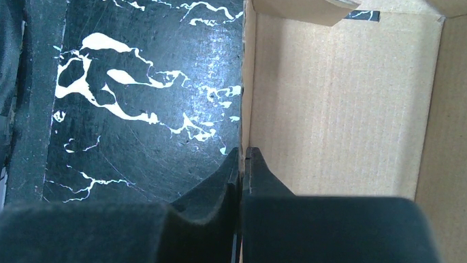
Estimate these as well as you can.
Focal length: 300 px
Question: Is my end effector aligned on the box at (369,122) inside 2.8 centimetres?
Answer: no

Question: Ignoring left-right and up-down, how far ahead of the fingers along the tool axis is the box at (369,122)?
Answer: 1 centimetre

